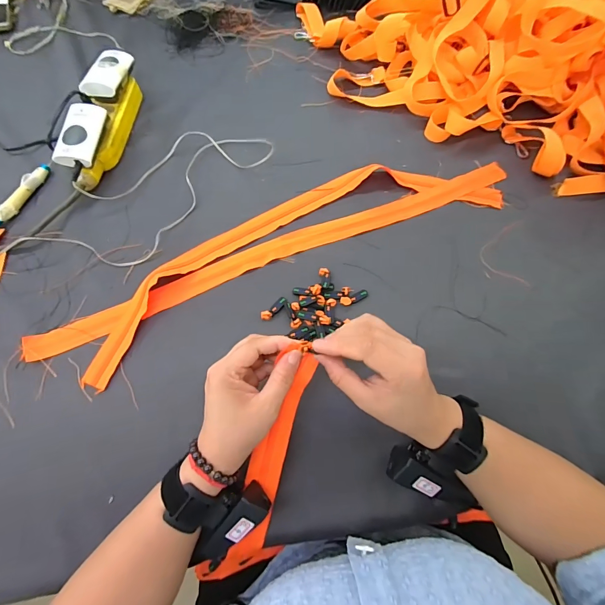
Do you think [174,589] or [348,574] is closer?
[348,574]

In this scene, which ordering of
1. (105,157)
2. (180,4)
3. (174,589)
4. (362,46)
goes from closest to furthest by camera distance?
(174,589) < (105,157) < (362,46) < (180,4)

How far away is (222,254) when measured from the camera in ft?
1.541

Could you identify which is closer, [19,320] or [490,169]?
[19,320]

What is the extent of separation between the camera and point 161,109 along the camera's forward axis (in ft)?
1.857

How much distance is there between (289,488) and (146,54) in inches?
28.60

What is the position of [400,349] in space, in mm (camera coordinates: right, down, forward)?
(80, 38, 279)

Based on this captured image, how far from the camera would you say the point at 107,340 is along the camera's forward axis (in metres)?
0.424

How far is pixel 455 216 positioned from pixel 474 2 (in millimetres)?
325

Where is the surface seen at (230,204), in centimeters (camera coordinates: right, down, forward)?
(-10.7, -14.6, 50.7)

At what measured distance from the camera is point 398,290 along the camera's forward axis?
458 millimetres

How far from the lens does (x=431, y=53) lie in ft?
1.746

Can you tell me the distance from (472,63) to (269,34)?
359 mm

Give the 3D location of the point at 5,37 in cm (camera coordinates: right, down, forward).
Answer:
(-53.8, -48.0, 61.7)

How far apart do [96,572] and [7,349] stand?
0.931ft

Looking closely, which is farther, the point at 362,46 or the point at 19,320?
the point at 362,46

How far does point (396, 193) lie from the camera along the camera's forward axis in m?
0.507

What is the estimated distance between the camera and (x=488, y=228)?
484mm

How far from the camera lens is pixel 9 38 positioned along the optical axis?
61.5cm

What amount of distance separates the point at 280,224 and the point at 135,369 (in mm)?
267

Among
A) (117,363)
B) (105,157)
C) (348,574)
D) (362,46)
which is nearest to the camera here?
(348,574)

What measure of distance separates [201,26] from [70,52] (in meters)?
0.238

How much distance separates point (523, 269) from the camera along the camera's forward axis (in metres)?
0.457
